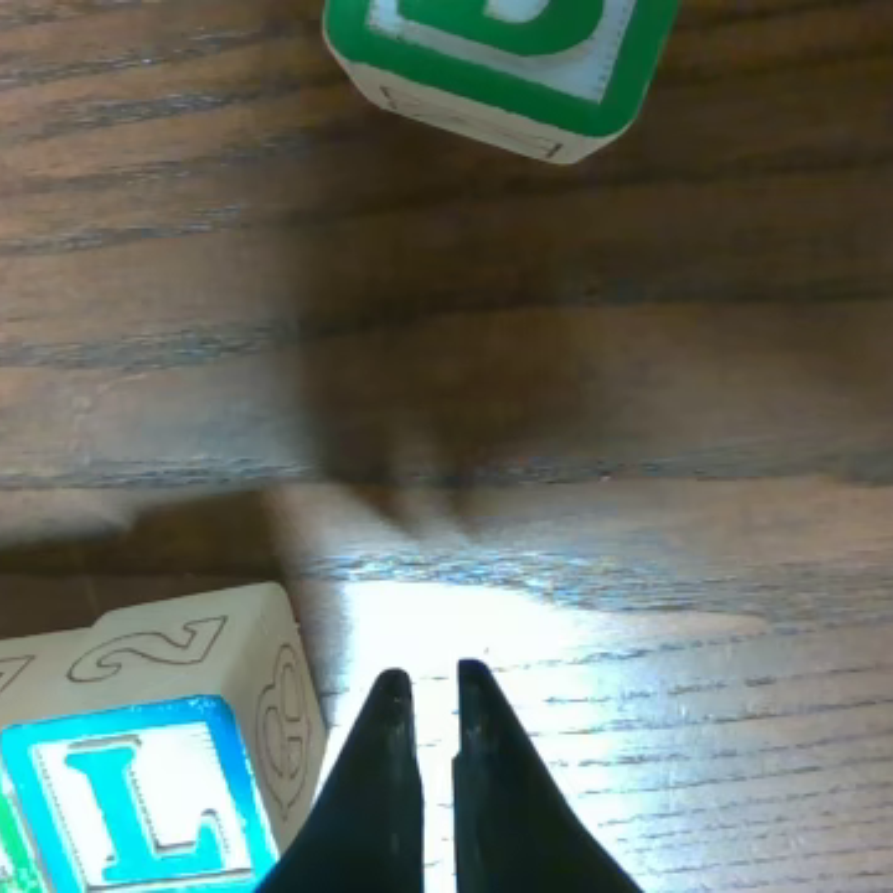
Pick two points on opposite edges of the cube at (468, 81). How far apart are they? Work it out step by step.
True size ≈ 3.0 cm
Endpoints: (353, 81), (651, 81)
Size in the image = 651 - 353 = 298 px
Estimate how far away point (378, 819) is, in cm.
6.3
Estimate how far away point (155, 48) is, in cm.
10.3
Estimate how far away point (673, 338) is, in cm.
10.8
